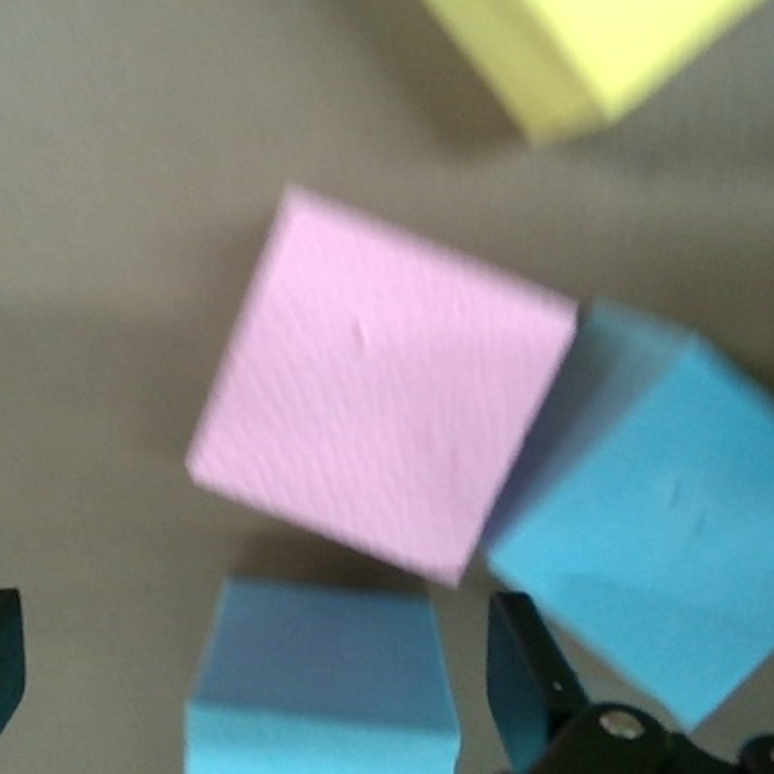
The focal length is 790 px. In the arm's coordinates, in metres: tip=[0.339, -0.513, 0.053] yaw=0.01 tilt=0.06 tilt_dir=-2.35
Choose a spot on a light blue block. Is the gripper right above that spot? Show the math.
Light blue block: at (319, 705)
Going straight down, the gripper lands at: (277, 527)
Offset right in the picture ≈ 0.013 m
Offset up in the picture ≈ -0.023 m
Picture right, in the arm's axes = (cos(yaw), sin(yaw)) = (cos(0.01), sin(0.01)) = (1.000, 0.010)
Picture up, in the arm's axes = (-sin(yaw), cos(yaw)) = (-0.010, 1.000)
Move = offset right × picture right + offset up × picture up = 0.013 × (1.000, 0.010) + (-0.023) × (-0.010, 1.000) = (0.013, -0.023) m
Goal = tip + move = (0.339, -0.513) + (0.013, -0.023) = (0.352, -0.536) m
Distance to move = √(0.013² + (-0.023)²) = 0.026 m
Lined up (within 0.02 m)? 0.026 ≥ 0.02, so no
